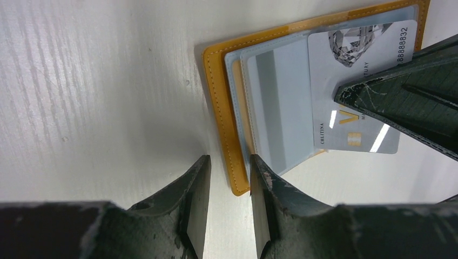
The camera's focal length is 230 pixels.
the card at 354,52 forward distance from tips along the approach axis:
1.6 inches.
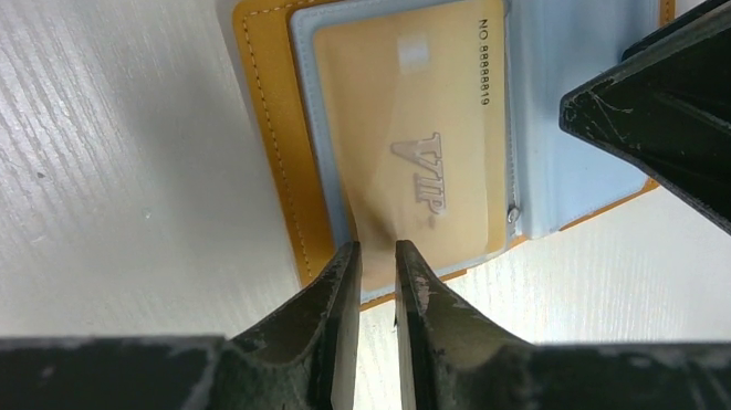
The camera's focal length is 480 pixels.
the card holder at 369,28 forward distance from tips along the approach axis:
1.4 inches.
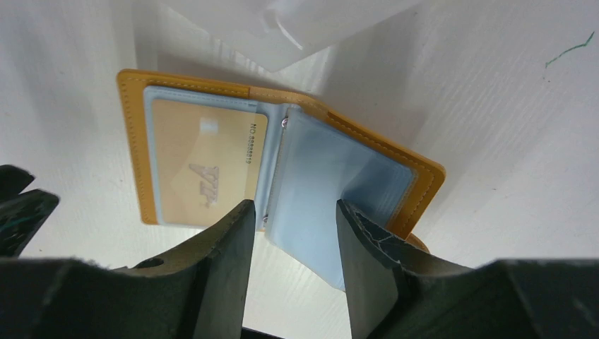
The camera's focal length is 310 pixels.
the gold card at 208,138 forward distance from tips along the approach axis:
1.0 inches.
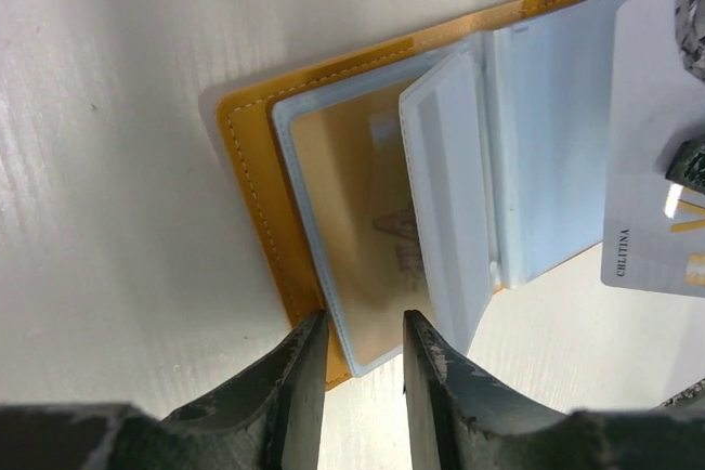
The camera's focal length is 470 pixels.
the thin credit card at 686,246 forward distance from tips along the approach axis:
0.2 inches.
